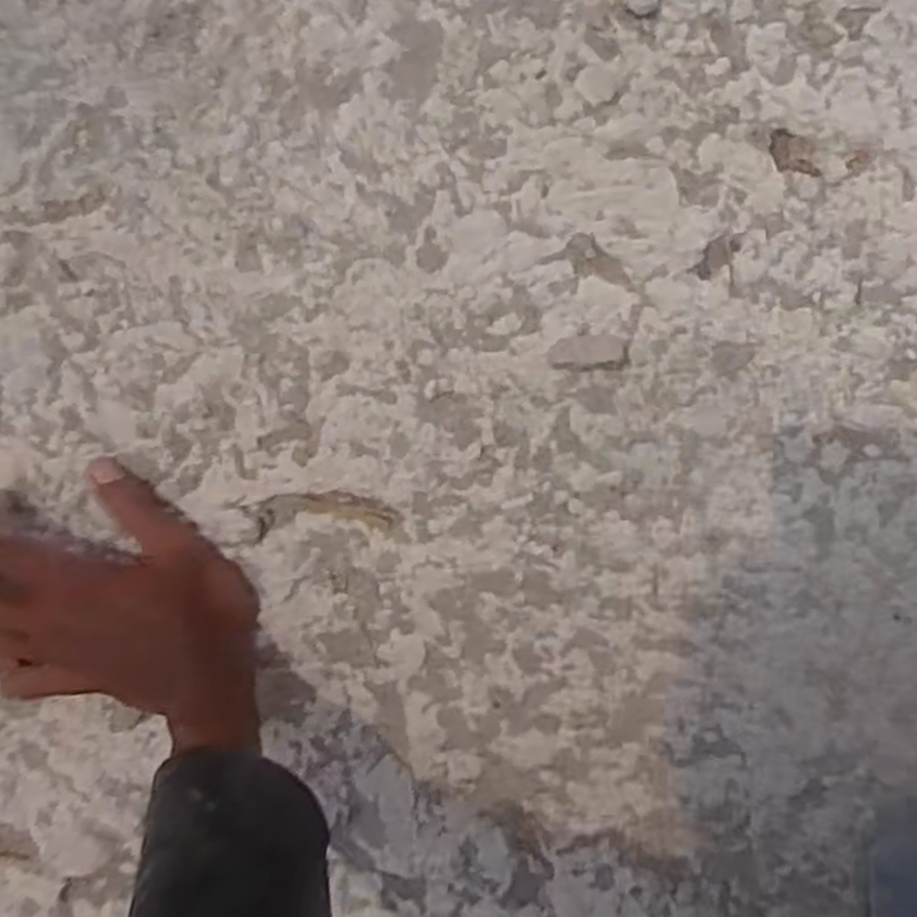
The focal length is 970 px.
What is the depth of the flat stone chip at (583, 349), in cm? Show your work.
Edges: (548, 351), (628, 351)
Physical span ≈ 4.3 cm
Span in the image = 628 − 548 = 80 px
Distance = focal length × physical span / span in the image = 970 × 4.3 / 80 = 52.1 cm
